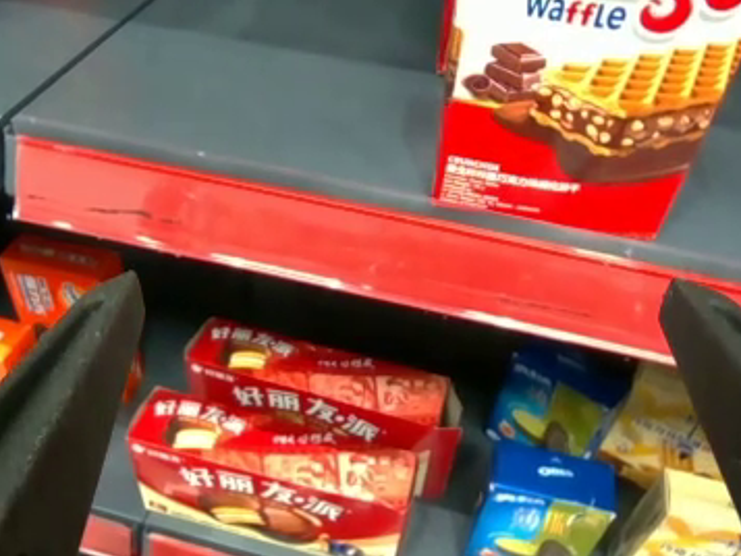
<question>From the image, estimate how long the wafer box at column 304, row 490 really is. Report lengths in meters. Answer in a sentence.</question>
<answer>The physical length of the wafer box at column 304, row 490 comes to roughly 0.229 meters.</answer>
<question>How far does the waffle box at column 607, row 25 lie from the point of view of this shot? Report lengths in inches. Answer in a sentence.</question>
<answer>Relative to the camera, the waffle box at column 607, row 25 sits at a depth of 9.1 inches.</answer>
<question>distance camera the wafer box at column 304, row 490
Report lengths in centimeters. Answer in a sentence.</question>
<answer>Along the camera's viewing axis, the wafer box at column 304, row 490 is 54.4 centimeters out.</answer>
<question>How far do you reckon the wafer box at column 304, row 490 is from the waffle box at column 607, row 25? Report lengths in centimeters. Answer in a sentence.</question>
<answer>As the crow flies, the wafer box at column 304, row 490 to the waffle box at column 607, row 25 is 41.4 centimeters.</answer>
